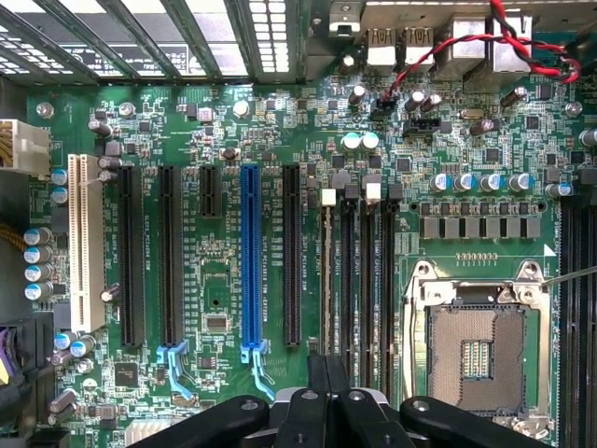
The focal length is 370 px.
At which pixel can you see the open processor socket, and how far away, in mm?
(476,356), 192 mm

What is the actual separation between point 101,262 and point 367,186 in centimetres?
13.9

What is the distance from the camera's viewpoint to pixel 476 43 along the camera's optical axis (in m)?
0.160

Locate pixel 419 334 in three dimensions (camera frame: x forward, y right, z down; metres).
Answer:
(0.191, 0.063, 0.055)

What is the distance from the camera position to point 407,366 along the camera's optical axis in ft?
0.627

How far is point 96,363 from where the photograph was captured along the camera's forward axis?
192 millimetres

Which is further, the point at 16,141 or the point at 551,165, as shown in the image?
the point at 551,165

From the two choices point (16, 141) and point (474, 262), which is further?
point (474, 262)

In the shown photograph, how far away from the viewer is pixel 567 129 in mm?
190

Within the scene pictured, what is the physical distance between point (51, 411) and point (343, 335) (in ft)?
0.497

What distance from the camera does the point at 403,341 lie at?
191mm

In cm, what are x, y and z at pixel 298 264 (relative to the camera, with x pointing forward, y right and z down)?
(18.7, 0.0, 1.8)

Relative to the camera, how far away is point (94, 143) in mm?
187

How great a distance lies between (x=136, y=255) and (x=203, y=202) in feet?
0.149

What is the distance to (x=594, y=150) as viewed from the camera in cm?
19.0

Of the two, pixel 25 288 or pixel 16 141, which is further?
pixel 25 288

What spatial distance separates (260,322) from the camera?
187 millimetres

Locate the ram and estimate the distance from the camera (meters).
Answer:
(326, 280), 0.190 meters

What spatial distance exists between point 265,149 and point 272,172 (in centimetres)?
1.2
